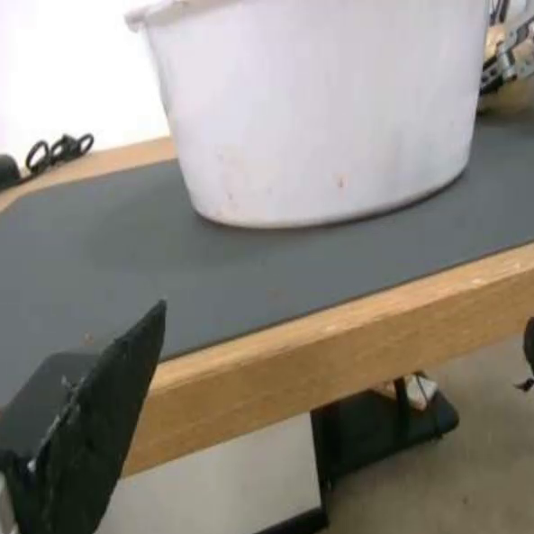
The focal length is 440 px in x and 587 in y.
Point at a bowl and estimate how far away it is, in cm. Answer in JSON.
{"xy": [328, 109], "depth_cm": 21.9}
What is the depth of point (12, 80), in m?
0.663
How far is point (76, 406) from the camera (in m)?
0.087
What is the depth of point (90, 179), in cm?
48.4
